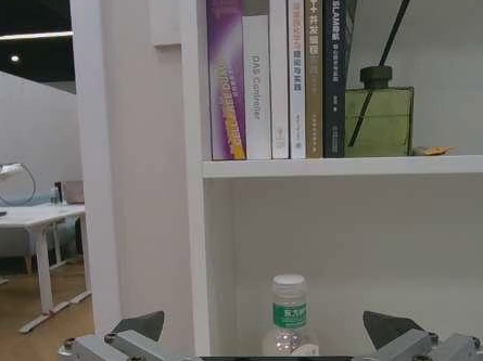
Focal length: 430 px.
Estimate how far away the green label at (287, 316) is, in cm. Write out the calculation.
Actual span: about 3.8 cm
Edge pixels: (274, 316), (305, 316)
Span in pixels = 305 - 274 = 31 px
Distance = focal length * actual span / span in pixels = 430 * 3.8 / 31 = 52.7 cm
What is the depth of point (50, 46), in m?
6.00
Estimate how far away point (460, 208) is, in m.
0.68
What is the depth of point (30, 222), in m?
2.89
